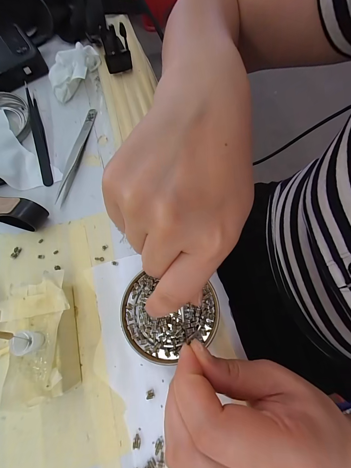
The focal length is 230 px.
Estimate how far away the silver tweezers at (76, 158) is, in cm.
24.6
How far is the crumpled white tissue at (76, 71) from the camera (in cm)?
27.3
